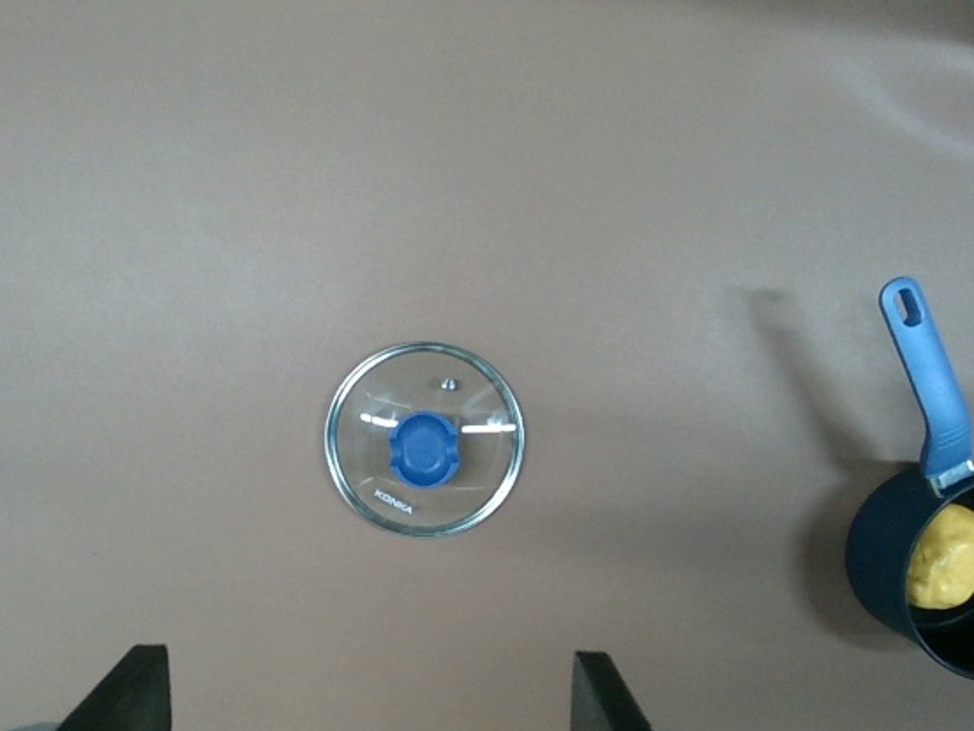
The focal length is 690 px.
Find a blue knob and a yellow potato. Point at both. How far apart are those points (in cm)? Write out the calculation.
Blue knob: at (422, 442), depth ≈ 54.3 cm
Yellow potato: at (941, 578), depth ≈ 55.8 cm
Offset in the image plane ≈ 44.2 cm
Depth offset = 55.8 − 54.3 = 1.5 cm
Distance = √(offset in the image plane² + depth offset²) = √(44.2² + 1.5²) = 44.2 cm
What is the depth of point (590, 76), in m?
0.570
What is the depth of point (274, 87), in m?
0.572
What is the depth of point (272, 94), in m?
0.573
